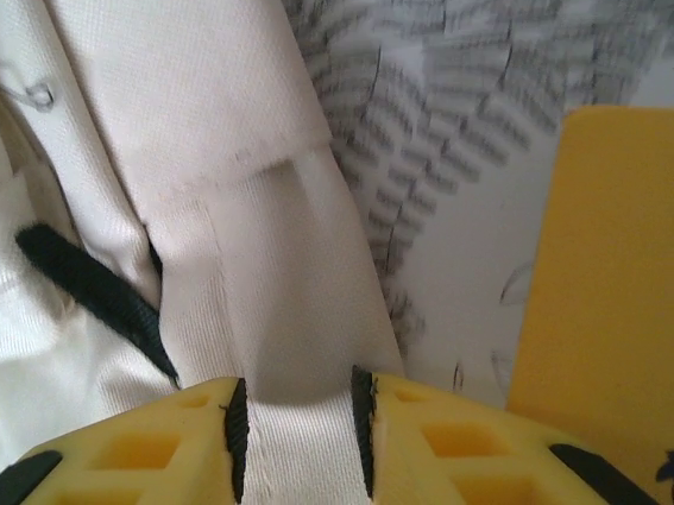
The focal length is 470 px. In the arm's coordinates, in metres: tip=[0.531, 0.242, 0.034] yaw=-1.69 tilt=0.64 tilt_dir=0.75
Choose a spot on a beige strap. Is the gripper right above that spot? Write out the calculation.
Beige strap: at (288, 292)
Going straight down, the gripper lands at: (303, 396)
Gap right in the picture ≈ 0.002 m
Gap up in the picture ≈ 0.022 m
Picture right, in the arm's axes = (cos(yaw), sin(yaw)) = (cos(-1.69), sin(-1.69)) = (-0.119, -0.993)
Picture up, in the arm's axes = (-sin(yaw), cos(yaw)) = (0.993, -0.119)
Move = gap right × picture right + gap up × picture up = 0.002 × (-0.119, -0.993) + 0.022 × (0.993, -0.119) = (0.022, -0.005) m
New position = tip + move = (0.531, 0.242) + (0.022, -0.005) = (0.553, 0.237) m
Length of the move = √(0.022² + (-0.005)²) = 0.023 m
Lined up (within 0.02 m)? 0.023 ≥ 0.02, so no
